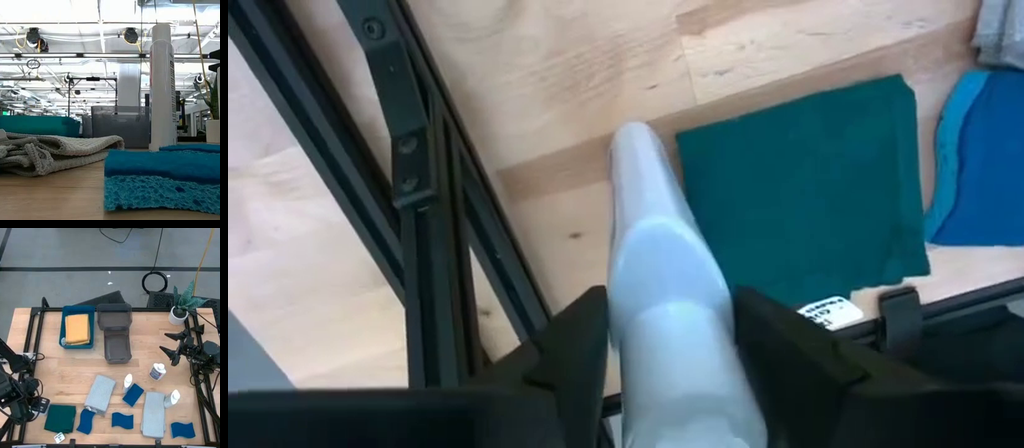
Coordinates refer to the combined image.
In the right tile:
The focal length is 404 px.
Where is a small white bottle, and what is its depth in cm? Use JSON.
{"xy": [658, 286], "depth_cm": 9.7}
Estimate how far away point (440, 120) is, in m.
0.196
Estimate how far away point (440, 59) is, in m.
0.211
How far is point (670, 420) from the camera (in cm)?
6.9
